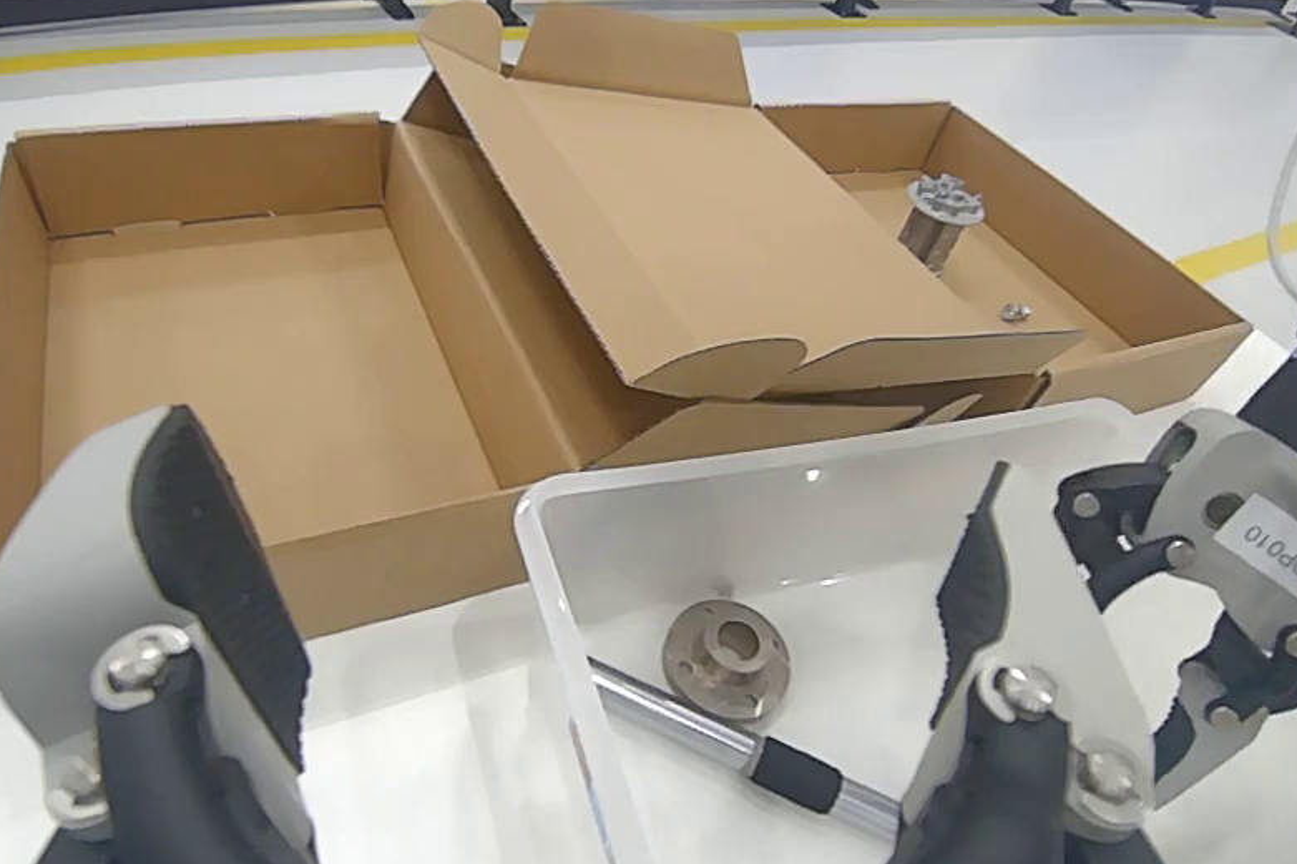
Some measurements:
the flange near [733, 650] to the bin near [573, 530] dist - 101 mm
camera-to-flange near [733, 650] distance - 347 mm
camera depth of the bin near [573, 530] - 305 mm
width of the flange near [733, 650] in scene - 57 mm
